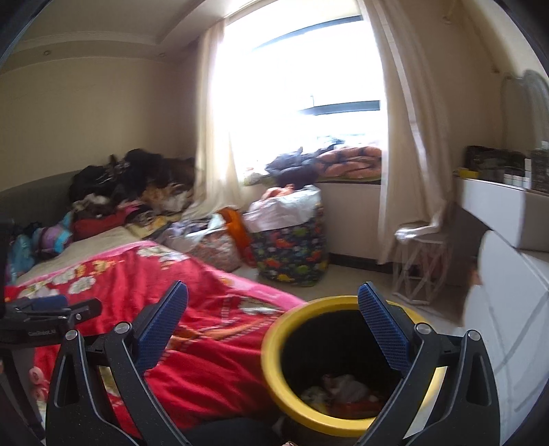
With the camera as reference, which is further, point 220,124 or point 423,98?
point 220,124

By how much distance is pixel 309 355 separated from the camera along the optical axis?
0.350m

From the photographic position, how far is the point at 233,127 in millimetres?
1884

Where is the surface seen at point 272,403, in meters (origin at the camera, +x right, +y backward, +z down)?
(-0.001, -0.242, 0.280)

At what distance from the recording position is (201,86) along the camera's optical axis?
1.715 meters

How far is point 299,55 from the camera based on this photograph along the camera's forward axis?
197.1 cm

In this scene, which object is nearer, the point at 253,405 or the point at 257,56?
the point at 253,405

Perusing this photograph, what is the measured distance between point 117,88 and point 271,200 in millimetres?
2567

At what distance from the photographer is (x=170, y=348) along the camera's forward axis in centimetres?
27.0

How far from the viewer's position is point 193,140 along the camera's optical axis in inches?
88.44

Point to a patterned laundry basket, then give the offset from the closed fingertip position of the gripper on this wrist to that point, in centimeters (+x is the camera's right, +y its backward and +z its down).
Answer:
[292, 254], offset (11.4, -116.5, 14.4)

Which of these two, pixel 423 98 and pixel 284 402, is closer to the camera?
pixel 284 402

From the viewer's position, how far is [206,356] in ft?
0.865

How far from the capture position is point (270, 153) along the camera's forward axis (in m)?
2.170

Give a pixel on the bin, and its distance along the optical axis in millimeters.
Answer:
(275, 347), 265 millimeters

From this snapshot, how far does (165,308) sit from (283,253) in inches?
48.65

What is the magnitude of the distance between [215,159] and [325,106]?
1.314m

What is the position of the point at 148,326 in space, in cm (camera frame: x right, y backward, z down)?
(-5.4, -7.2, 4.4)

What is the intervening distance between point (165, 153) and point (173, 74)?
4.219ft
